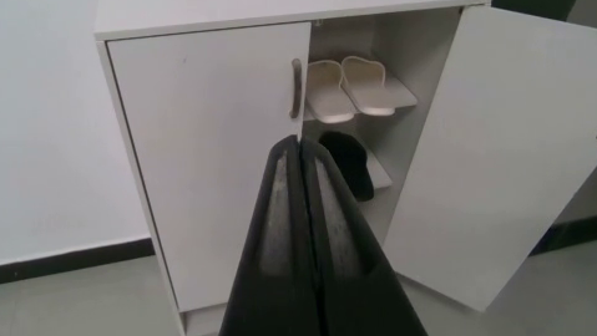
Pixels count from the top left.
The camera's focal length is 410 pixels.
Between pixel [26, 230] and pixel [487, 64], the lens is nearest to pixel [487, 64].
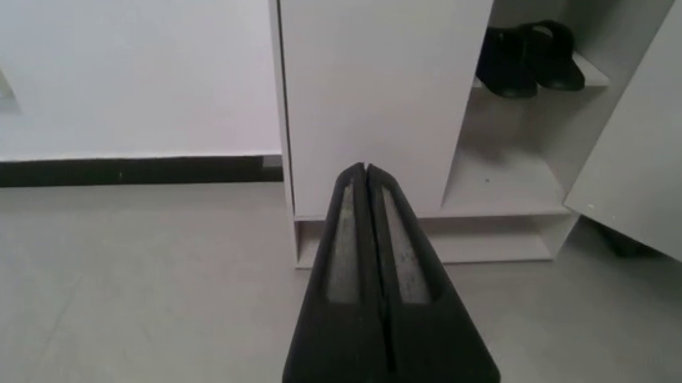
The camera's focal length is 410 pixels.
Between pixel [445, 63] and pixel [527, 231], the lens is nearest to pixel [445, 63].
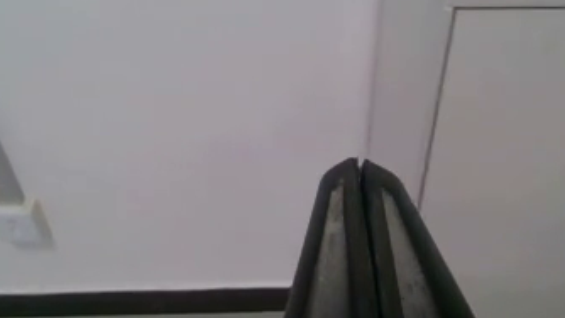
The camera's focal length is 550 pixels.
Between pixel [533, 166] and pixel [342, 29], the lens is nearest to pixel [533, 166].
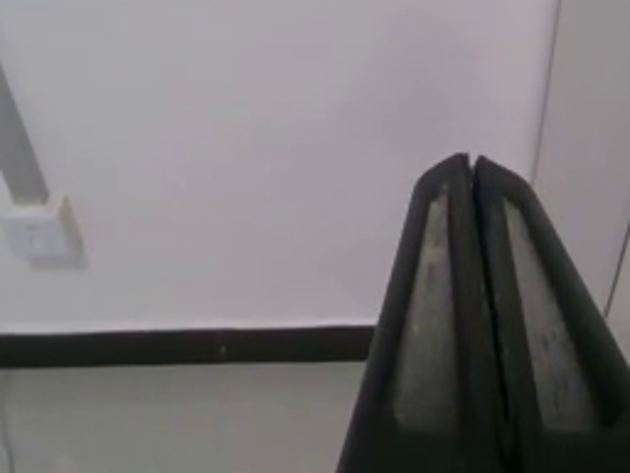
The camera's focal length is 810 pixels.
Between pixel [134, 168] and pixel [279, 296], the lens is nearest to pixel [134, 168].
